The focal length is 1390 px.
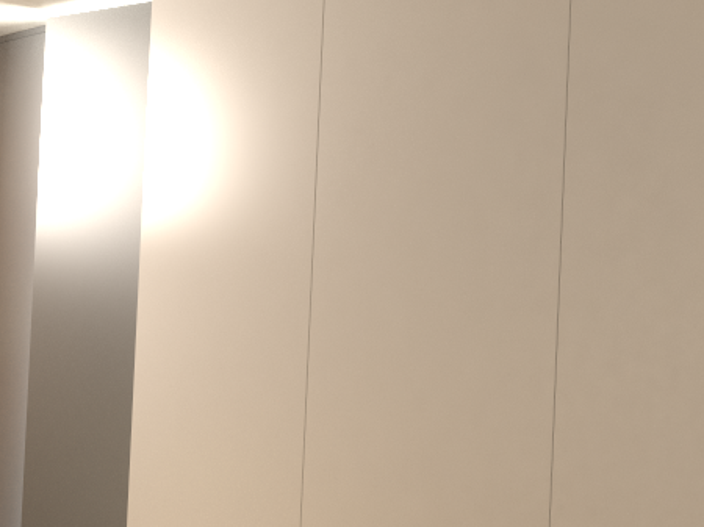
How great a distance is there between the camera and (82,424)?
465 cm

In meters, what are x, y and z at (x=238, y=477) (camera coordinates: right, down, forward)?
(-0.31, 0.59, 3.80)

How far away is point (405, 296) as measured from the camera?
3376 millimetres

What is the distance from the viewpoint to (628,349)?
9.54ft

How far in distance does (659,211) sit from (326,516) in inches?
47.6

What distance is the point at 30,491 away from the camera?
4795 millimetres

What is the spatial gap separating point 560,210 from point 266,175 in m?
1.01

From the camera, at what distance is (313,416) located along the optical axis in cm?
359

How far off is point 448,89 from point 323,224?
0.52 m

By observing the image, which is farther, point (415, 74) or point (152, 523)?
point (152, 523)

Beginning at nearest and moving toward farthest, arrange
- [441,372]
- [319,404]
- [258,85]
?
[441,372] → [319,404] → [258,85]

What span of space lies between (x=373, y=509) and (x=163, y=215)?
3.94ft

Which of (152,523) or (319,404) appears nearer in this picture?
(319,404)

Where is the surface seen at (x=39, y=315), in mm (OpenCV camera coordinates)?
(-1099, 183, 4811)

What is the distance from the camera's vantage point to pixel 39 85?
16.9ft

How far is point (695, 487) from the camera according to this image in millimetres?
2779

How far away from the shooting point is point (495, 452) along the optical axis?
315cm

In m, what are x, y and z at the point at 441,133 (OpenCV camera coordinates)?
(0.21, -0.31, 3.32)

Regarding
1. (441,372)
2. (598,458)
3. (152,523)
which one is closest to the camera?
(598,458)

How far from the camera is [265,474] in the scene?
372cm

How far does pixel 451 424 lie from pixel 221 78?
1.30 meters

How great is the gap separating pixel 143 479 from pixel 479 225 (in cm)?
149
